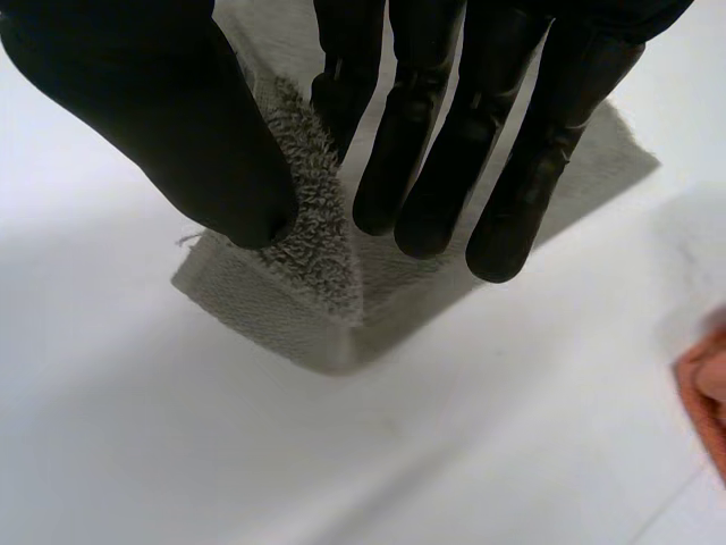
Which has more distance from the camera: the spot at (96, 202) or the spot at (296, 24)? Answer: spot at (296, 24)
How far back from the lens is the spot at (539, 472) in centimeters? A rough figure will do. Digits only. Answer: 23
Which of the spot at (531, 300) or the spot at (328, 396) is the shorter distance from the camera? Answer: spot at (328, 396)
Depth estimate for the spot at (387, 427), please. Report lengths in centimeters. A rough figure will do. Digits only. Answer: 22
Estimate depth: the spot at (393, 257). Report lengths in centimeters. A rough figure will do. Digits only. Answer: 24
